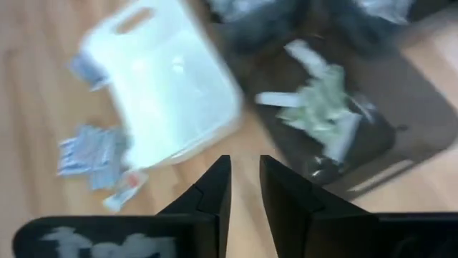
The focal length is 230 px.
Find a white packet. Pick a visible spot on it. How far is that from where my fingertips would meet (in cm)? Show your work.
Where the fingertips would meet: pixel (250, 167), depth ≈ 10.9 cm
White packet: pixel (134, 178), depth ≈ 32.6 cm
Ahead = object depth - fingertip depth = 32.6 - 10.9 = 21.7 cm
Right of the fingertips ≈ -14.2 cm
Down from the fingertips ≈ 5.3 cm
Straight-line distance = √(ahead² + right² + down²) = √(21.7² + (-14.2)² + 5.3²) = 26.5 cm
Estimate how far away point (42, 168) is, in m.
0.366
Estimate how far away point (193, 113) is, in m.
0.320
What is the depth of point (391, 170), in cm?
22.2
